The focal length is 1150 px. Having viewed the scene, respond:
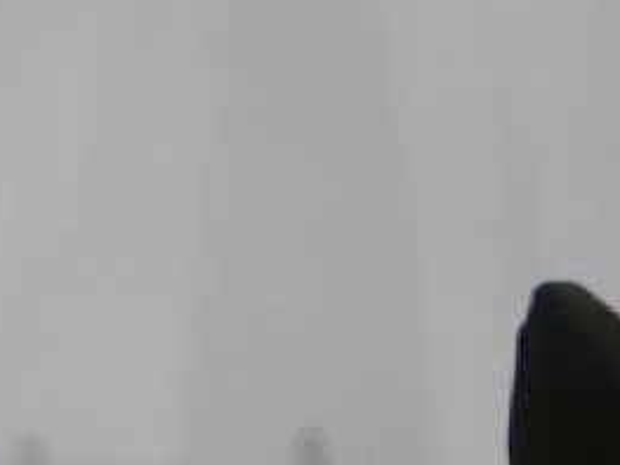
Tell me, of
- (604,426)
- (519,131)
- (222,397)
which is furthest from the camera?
(519,131)

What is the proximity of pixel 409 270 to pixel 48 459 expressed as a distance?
105 mm

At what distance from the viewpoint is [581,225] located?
0.324 meters

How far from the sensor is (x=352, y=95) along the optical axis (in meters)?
0.343

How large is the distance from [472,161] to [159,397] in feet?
0.370

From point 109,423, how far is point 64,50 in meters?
0.121

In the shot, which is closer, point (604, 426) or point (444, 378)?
point (604, 426)

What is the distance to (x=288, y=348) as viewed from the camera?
0.978 ft

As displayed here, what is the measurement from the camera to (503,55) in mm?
355

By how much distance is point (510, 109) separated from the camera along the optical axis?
344 mm

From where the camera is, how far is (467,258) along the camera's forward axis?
1.036 ft

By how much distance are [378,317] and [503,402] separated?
0.122ft

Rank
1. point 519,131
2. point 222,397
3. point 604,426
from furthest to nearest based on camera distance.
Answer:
1. point 519,131
2. point 222,397
3. point 604,426

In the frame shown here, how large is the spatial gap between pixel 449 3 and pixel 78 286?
0.491 ft

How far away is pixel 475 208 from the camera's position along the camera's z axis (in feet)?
1.064

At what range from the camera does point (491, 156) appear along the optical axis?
334 millimetres

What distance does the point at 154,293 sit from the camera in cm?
30.3

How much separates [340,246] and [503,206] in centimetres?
4.8

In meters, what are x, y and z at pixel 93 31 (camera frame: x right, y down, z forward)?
(-0.067, -0.062, 0.349)

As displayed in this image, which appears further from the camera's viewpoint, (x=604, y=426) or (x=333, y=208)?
(x=333, y=208)

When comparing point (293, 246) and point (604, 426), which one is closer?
point (604, 426)

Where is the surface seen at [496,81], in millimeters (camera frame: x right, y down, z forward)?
(56, -45, 349)

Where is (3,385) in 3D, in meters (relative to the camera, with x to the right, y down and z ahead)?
(-0.076, 0.038, 0.287)
